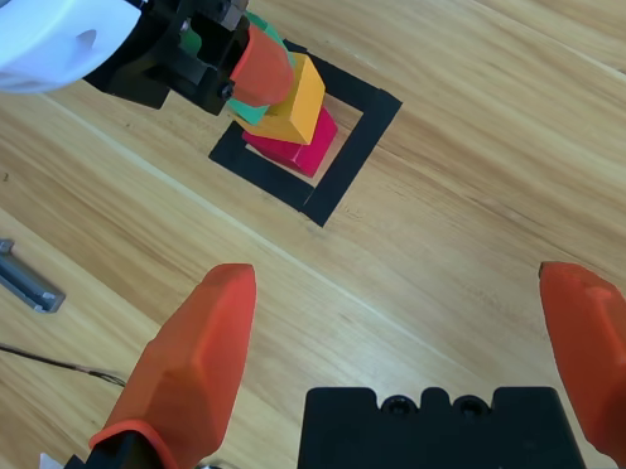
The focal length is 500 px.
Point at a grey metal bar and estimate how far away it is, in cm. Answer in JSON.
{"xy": [20, 275], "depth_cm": 35.3}
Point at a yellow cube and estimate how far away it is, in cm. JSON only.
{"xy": [297, 98], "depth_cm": 26.5}
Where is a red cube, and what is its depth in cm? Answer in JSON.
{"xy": [297, 150], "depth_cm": 30.8}
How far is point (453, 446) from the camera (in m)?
0.07
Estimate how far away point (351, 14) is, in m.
0.35
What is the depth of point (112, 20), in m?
0.12
